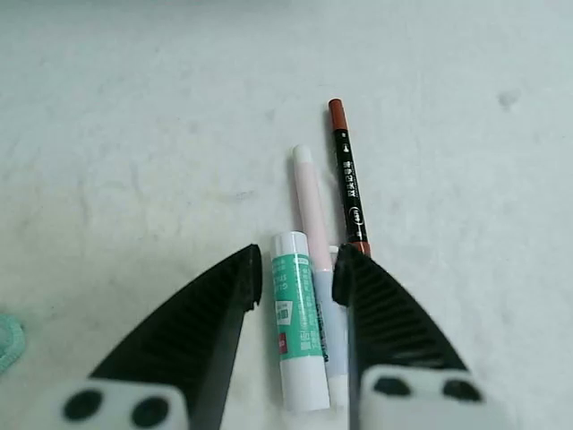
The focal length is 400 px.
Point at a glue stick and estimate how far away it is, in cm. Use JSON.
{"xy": [294, 322], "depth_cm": 21.5}
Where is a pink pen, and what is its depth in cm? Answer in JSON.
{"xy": [309, 198], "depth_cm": 26.5}
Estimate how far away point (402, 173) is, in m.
0.295
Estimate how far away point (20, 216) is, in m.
0.245
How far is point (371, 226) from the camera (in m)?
0.271
